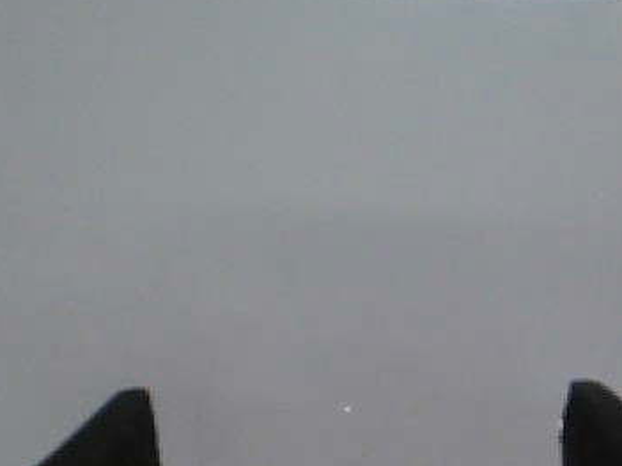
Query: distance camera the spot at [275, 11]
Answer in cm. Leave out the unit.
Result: 32.5
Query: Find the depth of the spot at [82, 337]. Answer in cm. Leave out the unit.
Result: 33.0
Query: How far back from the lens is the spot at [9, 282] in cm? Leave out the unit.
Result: 33.6
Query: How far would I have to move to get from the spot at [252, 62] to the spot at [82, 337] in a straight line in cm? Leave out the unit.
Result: 12.0
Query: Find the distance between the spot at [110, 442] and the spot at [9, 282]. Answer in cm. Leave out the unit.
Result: 25.4
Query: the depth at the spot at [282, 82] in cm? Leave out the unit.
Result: 32.4
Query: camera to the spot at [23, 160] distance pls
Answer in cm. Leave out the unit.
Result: 33.8
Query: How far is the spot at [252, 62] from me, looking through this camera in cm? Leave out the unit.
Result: 32.6
